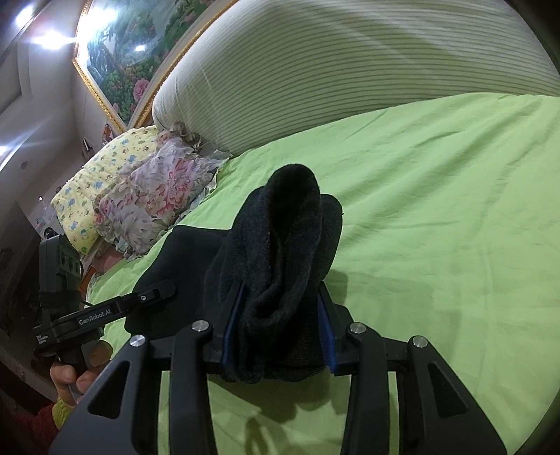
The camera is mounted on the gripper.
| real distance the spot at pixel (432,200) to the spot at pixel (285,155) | 29.2 cm. |
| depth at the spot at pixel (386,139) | 27.6 cm. |
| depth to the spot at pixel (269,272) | 9.7 cm. |
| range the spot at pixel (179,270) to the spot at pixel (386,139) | 33.1 cm. |
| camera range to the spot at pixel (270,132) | 46.9 cm. |
